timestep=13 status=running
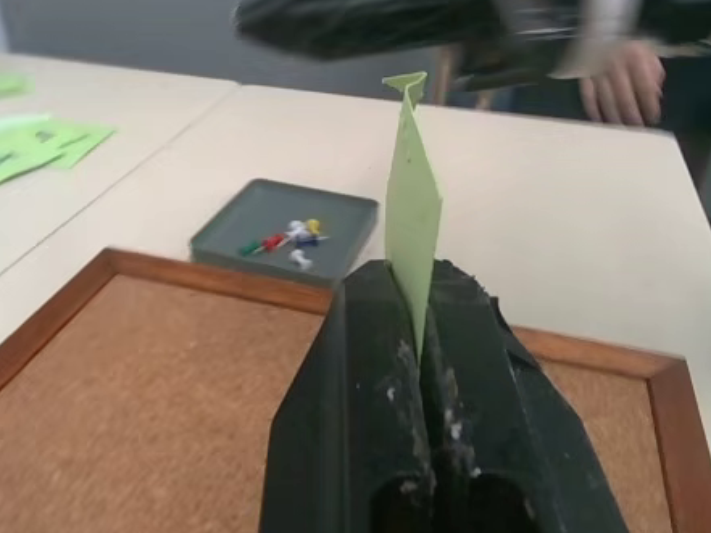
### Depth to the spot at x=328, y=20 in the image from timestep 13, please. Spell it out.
Twenty centimetres

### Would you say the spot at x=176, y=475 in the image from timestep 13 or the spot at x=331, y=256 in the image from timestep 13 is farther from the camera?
The spot at x=331, y=256 in the image from timestep 13

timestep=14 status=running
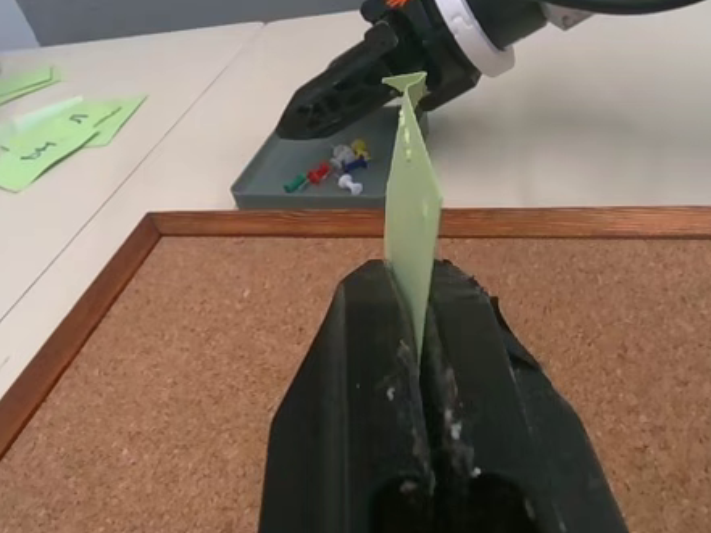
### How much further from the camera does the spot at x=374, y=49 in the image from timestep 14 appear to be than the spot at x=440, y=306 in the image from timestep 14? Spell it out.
Twenty-one centimetres

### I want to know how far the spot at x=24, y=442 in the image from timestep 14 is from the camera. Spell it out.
Twenty-three centimetres

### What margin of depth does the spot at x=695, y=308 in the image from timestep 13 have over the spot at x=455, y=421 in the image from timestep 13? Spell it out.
Twenty-seven centimetres

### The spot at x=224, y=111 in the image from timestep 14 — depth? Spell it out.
Forty-five centimetres

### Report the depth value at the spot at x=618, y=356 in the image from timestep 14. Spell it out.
Twenty centimetres

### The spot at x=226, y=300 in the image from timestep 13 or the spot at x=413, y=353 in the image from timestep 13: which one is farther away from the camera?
The spot at x=226, y=300 in the image from timestep 13

